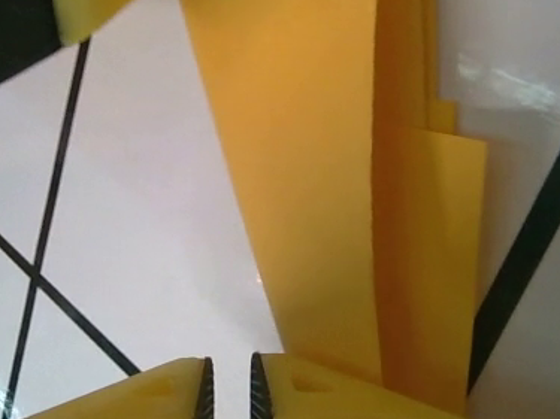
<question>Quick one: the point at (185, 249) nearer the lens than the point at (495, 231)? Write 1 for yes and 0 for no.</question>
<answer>0</answer>
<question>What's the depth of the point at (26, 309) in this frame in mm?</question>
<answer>Around 157 mm</answer>
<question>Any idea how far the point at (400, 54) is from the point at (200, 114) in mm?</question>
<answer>Around 42 mm</answer>
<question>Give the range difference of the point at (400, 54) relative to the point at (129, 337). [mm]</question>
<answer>Around -48 mm</answer>
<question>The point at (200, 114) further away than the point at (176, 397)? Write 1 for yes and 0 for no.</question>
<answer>1</answer>
